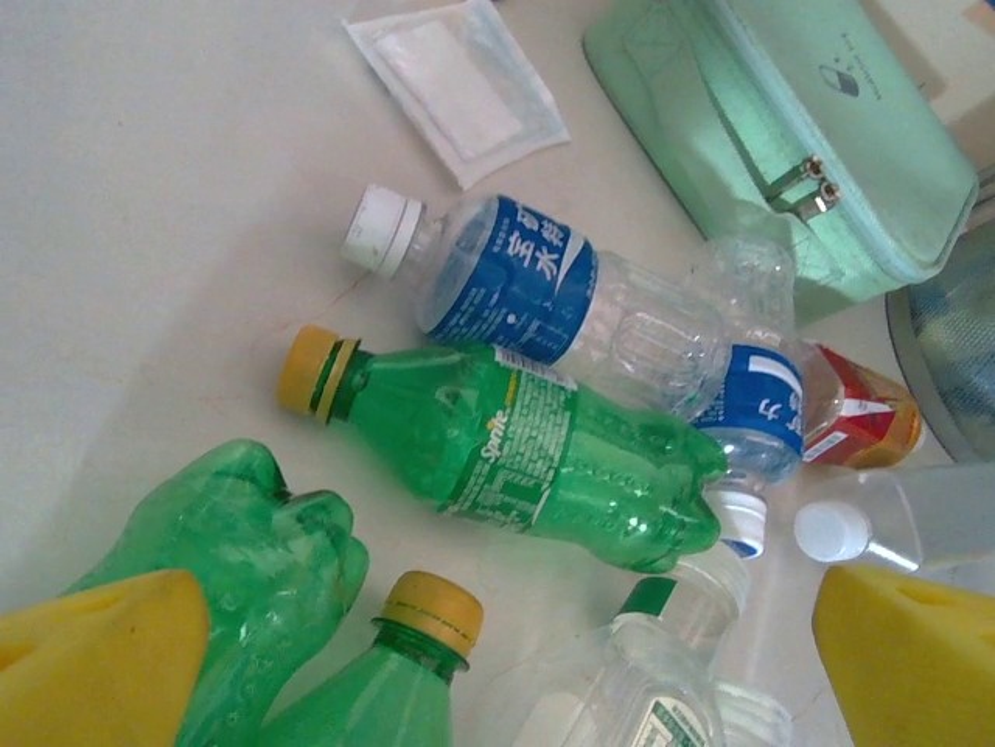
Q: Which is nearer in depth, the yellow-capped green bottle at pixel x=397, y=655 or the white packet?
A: The yellow-capped green bottle
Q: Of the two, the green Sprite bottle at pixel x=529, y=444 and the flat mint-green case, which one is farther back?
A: The flat mint-green case
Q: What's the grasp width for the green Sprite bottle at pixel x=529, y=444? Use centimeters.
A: Roughly 5.4 cm
